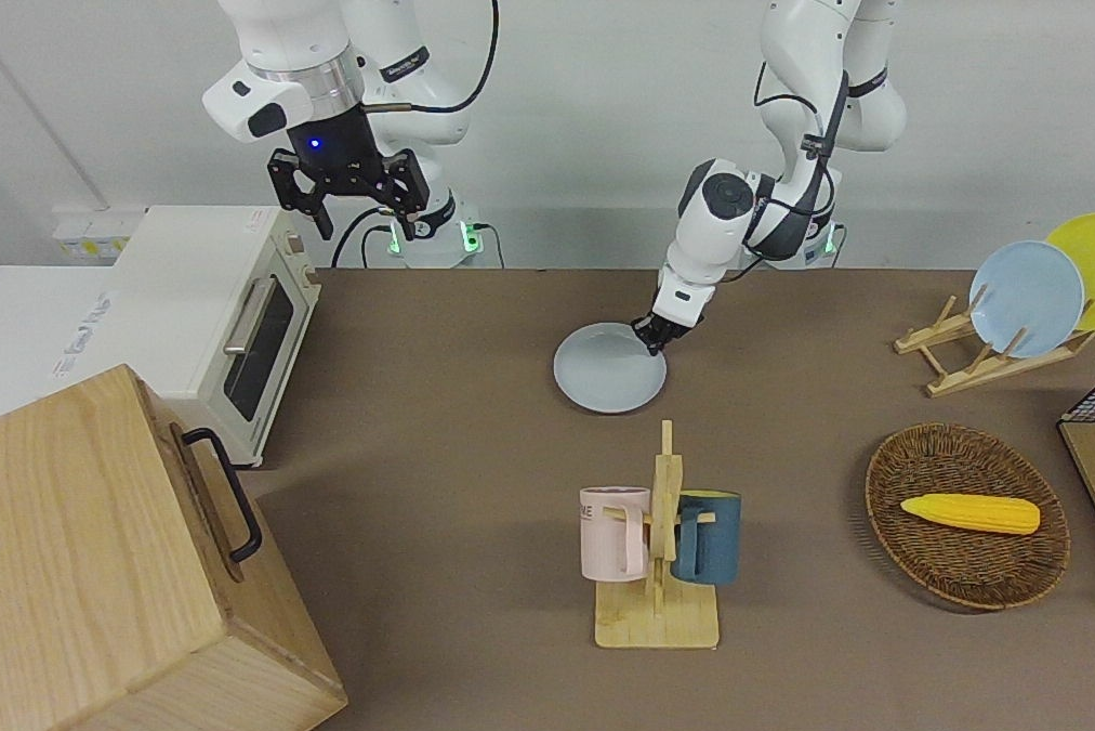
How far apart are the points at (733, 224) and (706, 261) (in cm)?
6.8
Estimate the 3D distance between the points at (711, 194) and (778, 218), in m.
0.126
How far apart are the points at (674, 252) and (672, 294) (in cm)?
5.7
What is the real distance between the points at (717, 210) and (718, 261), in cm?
8.0
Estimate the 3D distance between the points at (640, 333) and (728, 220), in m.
0.258
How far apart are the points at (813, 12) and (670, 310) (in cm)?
40.9
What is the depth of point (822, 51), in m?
0.842
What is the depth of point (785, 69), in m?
0.866
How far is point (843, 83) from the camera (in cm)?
86.8
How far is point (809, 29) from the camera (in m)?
0.830
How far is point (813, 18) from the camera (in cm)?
82.5
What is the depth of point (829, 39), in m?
0.839
